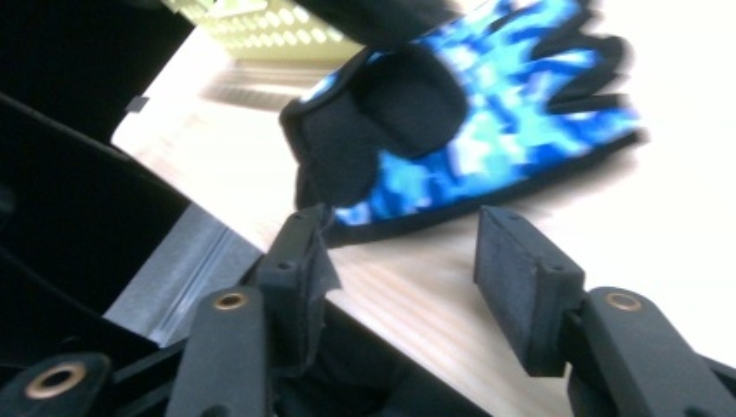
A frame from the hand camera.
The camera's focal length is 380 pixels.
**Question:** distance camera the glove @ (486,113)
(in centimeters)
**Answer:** 12.0 centimeters.

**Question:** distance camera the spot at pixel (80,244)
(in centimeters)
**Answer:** 117.1 centimeters.

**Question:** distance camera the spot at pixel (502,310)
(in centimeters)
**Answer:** 8.5 centimeters.

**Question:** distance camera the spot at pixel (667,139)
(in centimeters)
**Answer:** 11.5 centimeters.

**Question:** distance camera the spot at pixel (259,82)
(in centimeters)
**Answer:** 28.9 centimeters.

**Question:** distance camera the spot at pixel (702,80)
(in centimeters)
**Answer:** 11.8 centimeters.

